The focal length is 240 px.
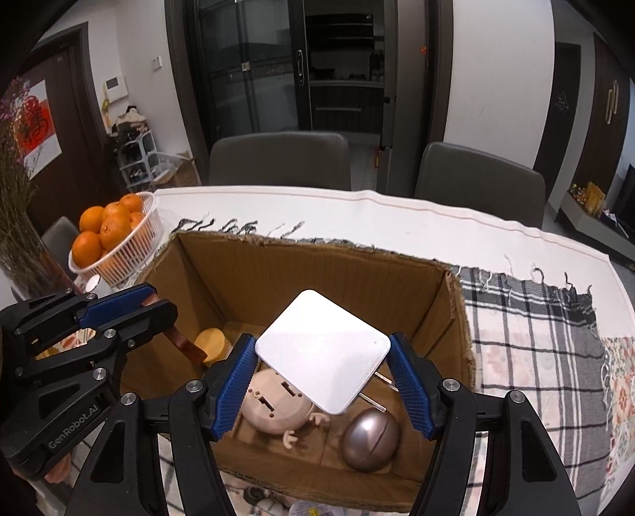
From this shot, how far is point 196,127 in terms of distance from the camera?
4.171ft

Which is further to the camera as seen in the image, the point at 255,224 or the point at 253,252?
the point at 255,224

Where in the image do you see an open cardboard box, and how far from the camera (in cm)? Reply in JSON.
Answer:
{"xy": [318, 274], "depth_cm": 18.7}

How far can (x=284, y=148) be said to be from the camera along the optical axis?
503mm

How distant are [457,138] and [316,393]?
4.396 ft

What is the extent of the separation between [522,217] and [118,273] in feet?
2.961

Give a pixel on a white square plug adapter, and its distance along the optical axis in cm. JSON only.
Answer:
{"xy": [322, 349], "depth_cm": 10.5}

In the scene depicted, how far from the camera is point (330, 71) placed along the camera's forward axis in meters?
2.419

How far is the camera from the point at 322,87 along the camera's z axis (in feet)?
7.993

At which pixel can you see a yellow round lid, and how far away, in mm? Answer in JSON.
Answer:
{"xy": [212, 343], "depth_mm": 225}

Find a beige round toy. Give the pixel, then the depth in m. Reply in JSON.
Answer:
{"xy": [274, 405], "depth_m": 0.193}

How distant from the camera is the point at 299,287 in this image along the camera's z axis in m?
0.206

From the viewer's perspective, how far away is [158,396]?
0.557 ft

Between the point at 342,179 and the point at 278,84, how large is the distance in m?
1.069

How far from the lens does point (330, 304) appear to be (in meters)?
0.121

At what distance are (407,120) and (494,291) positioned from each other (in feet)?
4.205

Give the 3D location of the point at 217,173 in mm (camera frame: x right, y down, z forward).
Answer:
(-270, -262, 562)

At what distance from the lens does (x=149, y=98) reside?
40.99 inches

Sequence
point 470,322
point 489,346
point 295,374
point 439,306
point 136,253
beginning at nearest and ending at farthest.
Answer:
point 295,374, point 439,306, point 489,346, point 470,322, point 136,253

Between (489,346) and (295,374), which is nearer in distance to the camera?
(295,374)

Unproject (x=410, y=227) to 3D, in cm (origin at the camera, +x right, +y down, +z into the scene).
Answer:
(16.0, -8.4, 41.5)

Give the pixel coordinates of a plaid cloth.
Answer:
(536, 330)
